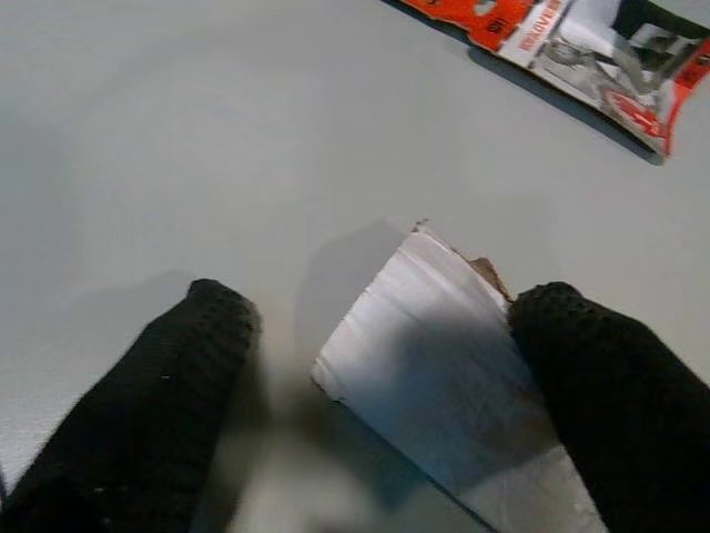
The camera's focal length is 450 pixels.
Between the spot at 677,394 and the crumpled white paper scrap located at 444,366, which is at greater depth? the crumpled white paper scrap located at 444,366
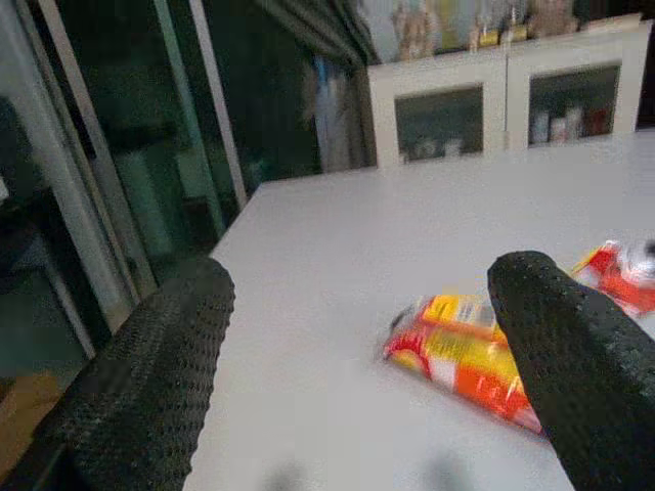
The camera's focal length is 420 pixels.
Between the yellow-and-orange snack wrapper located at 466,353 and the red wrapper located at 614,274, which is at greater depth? the red wrapper
